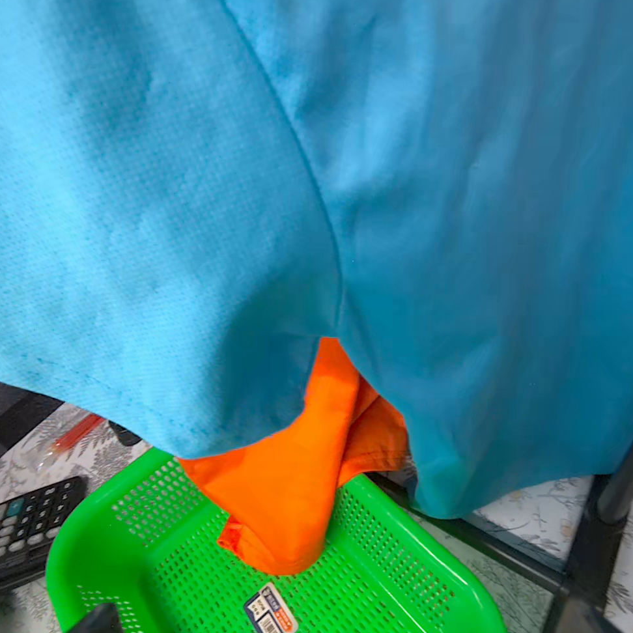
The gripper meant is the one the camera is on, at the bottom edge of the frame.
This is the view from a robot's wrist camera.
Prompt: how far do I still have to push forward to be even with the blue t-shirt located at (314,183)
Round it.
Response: Estimated 8 centimeters.

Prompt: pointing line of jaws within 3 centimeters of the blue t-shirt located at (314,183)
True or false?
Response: false

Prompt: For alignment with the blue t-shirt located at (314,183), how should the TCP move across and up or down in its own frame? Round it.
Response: You'd move 1 centimeter to the left and 8 centimeters up.

